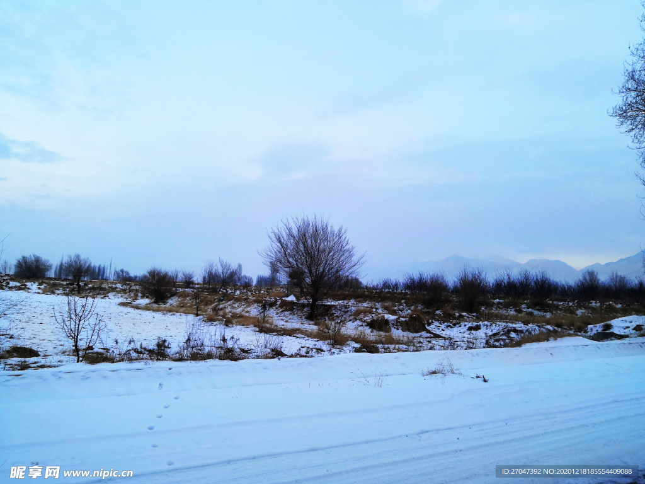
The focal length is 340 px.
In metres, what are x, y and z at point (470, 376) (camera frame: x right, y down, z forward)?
(3.45, 3.14, 7.95)

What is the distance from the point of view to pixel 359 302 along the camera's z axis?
3056cm

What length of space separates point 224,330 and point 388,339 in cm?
770

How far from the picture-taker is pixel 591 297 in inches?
1313

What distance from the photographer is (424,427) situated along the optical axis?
5090 mm

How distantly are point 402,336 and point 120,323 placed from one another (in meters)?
14.0

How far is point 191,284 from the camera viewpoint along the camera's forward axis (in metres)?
45.9

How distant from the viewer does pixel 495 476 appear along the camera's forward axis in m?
3.87

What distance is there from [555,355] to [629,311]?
2113 centimetres

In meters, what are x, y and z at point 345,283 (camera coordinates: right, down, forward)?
(1.84, 3.35, 27.23)

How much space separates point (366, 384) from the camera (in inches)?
278

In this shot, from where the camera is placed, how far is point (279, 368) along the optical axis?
26.7 feet

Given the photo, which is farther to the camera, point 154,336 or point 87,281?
point 87,281

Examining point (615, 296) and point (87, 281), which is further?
point (87, 281)

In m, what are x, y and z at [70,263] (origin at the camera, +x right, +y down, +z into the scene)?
(-33.19, 2.87, 44.84)

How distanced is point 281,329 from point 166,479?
14.1m

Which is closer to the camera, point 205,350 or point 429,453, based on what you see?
point 429,453

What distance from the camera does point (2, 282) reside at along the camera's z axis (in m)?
33.8

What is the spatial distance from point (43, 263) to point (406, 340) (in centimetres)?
5941

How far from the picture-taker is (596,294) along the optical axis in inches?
1319

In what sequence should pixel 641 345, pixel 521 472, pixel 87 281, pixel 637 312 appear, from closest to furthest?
pixel 521 472, pixel 641 345, pixel 637 312, pixel 87 281

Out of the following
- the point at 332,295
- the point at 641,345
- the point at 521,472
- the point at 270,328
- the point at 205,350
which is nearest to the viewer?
the point at 521,472

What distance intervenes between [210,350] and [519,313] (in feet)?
77.0
